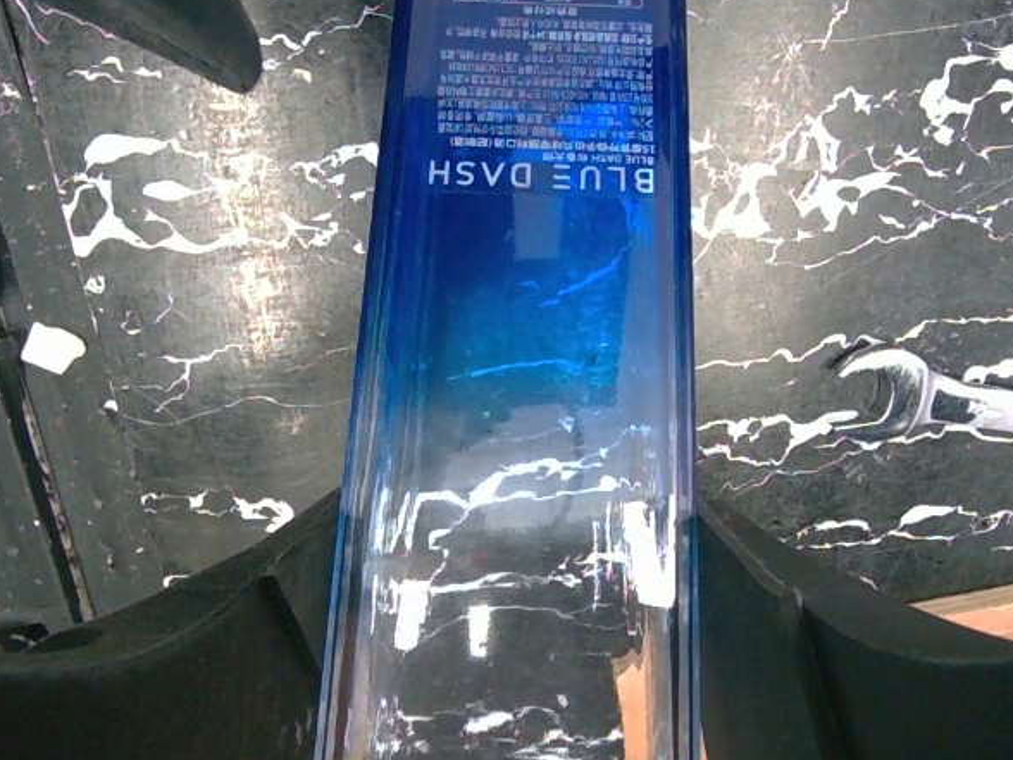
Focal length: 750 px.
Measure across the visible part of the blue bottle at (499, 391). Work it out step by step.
Actual size ≈ 5.7 cm
Opposite edges: (355, 391), (691, 391)
Size in the image = 691 - 355 = 336 px
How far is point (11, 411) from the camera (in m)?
0.278
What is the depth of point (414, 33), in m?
0.143
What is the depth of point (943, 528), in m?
0.354
